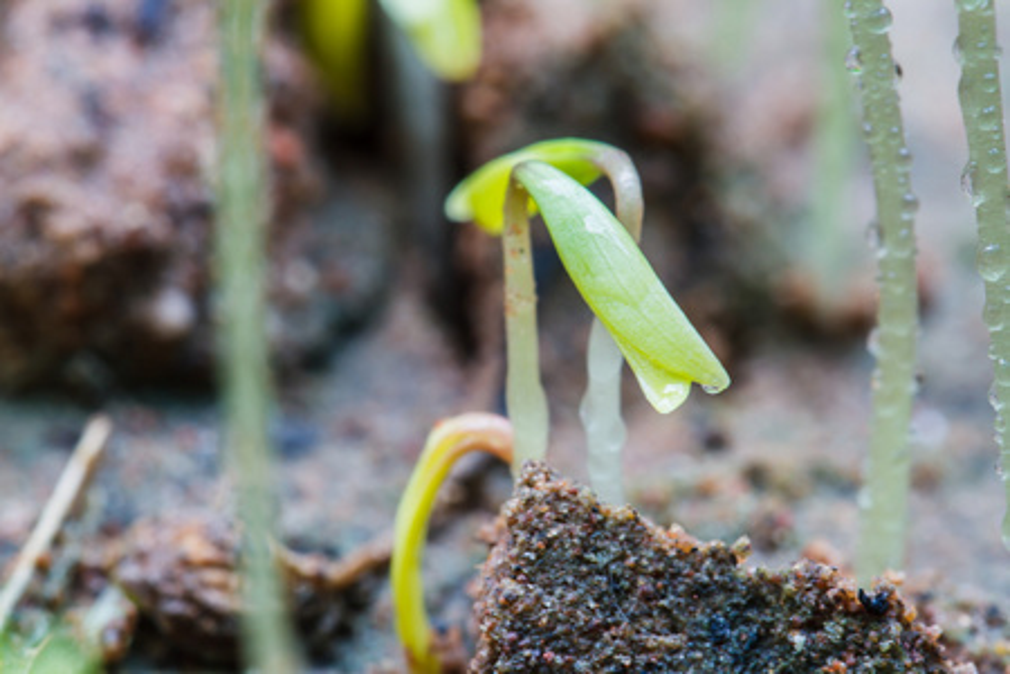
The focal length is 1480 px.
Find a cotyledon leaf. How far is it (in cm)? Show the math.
Location: (622, 290)
Edges: (533, 162), (712, 392)
Span in the image = √((712 - 533)² + (392 - 162)²) = 291 px
Actual span ≈ 1.7 cm
Distance from the camera = focal length × actual span / span in the image = 1480 × 1.7 / 291 = 8.6 cm
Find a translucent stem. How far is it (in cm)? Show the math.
Location: (607, 353)
Edges: (602, 497), (620, 151)
Span in the image = √((620 - 602)² + (497 - 151)²) = 346 px
Actual span ≈ 2.2 cm
Distance from the camera = focal length × actual span / span in the image = 1480 × 2.2 / 346 = 9.4 cm
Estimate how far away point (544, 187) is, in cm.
8.9
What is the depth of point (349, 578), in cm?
11.8
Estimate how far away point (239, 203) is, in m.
0.094
